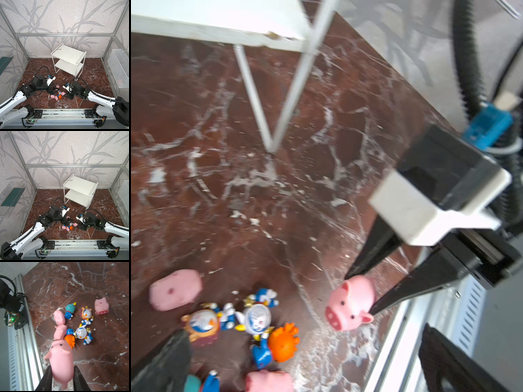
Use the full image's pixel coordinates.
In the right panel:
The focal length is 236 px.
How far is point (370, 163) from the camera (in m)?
0.423
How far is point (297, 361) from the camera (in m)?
0.261
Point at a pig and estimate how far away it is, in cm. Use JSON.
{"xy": [350, 303], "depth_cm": 17.4}
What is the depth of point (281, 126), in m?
0.300
